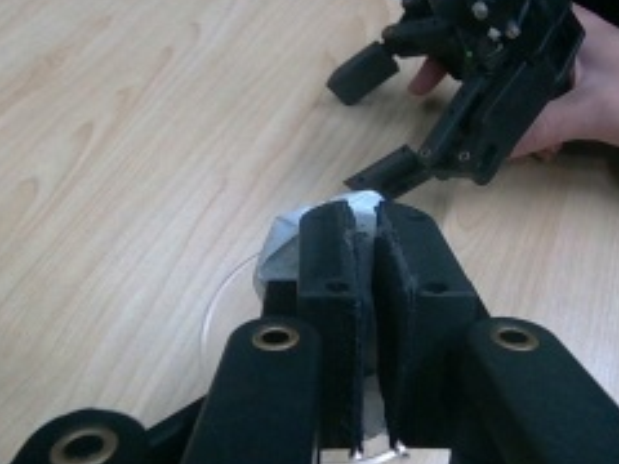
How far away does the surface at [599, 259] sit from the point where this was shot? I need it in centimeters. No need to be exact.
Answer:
It's 29 cm away.
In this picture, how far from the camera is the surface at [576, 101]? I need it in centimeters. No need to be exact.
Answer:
27 cm, roughly.
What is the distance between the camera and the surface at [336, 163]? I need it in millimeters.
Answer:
Around 322 mm.
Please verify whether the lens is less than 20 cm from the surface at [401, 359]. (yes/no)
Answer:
yes
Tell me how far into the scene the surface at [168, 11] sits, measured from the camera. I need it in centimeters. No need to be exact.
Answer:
It's 40 cm away.
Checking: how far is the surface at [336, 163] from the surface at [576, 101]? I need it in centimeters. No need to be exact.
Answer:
That's roughly 13 cm.
